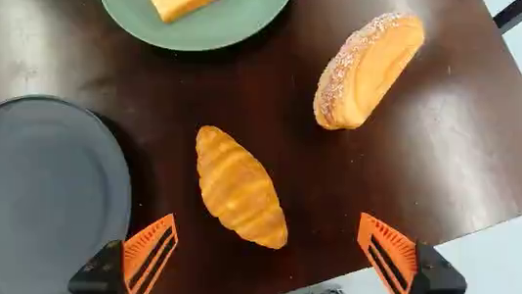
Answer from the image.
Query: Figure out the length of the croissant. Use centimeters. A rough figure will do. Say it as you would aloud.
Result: thirteen centimetres
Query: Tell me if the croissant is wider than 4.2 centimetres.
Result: yes
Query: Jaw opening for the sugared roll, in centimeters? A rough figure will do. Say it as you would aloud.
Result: six centimetres
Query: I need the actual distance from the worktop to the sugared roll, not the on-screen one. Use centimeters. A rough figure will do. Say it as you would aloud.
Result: eleven centimetres
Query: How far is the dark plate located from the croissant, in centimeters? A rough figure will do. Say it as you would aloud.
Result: twenty-five centimetres
